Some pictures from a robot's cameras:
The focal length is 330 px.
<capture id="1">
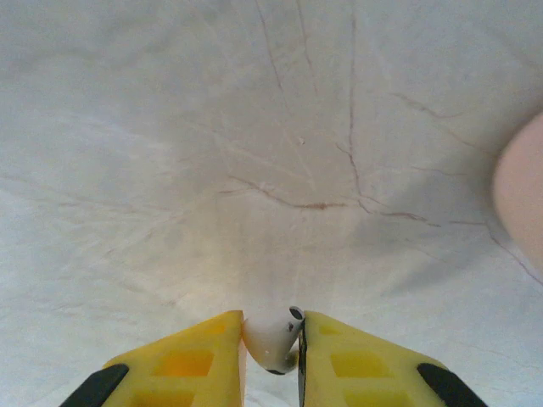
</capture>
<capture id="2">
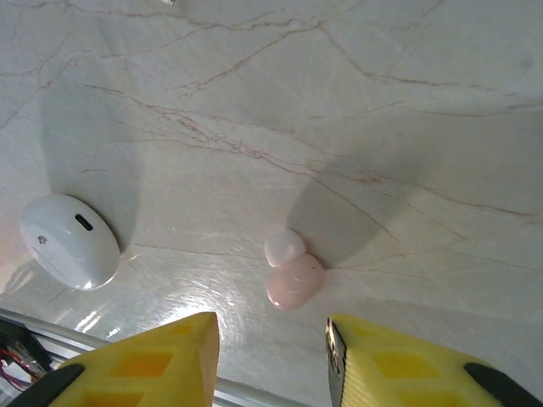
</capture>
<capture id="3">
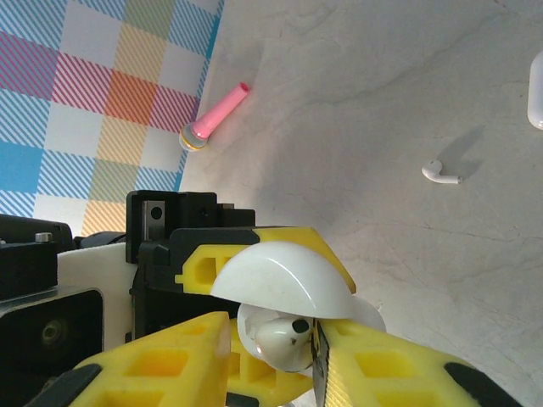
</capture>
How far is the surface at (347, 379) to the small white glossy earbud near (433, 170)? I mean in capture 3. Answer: Around 26.7 cm.
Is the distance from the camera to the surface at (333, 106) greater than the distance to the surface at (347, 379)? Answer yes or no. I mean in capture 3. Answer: Yes.
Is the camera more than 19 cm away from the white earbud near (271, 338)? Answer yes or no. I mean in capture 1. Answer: No.
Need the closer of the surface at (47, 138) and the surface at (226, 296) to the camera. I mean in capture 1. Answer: The surface at (47, 138).
